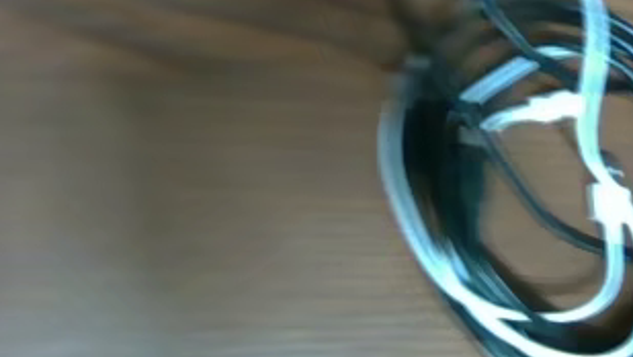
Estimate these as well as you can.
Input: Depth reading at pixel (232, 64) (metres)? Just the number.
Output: 0.235
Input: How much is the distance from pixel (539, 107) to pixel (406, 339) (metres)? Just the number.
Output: 0.101
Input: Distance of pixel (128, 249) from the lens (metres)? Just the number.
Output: 0.224
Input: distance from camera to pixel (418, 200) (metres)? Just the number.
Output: 0.233
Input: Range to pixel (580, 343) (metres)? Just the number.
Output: 0.235
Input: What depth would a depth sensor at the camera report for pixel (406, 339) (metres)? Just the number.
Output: 0.233
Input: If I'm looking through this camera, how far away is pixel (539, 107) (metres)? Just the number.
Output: 0.247
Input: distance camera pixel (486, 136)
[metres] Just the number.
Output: 0.244
